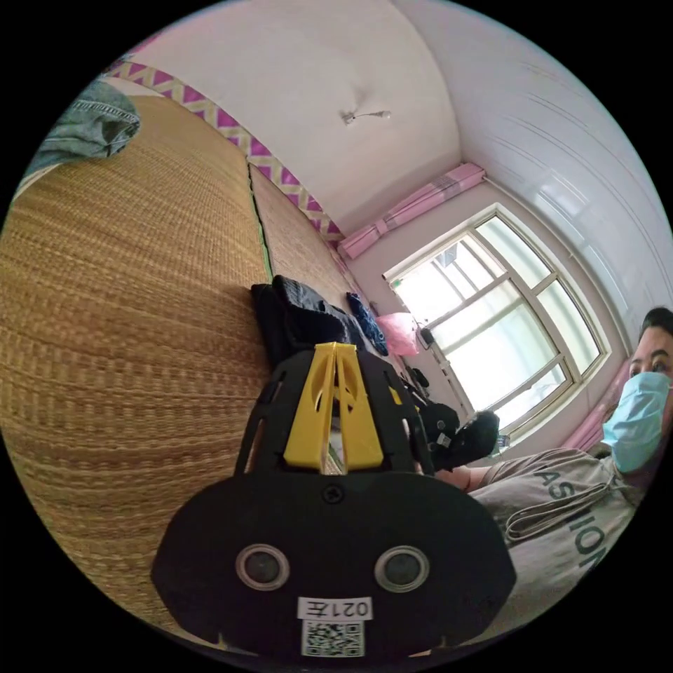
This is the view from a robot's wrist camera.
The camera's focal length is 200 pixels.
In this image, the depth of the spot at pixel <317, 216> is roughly 2.0 metres.
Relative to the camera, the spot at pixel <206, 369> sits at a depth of 0.2 metres.
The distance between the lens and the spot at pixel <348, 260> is 2.4 metres.
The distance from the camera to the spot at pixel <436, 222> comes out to 2.0 metres.
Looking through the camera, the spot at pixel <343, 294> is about 1.1 metres away.
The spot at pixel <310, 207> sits 1.9 metres from the camera.
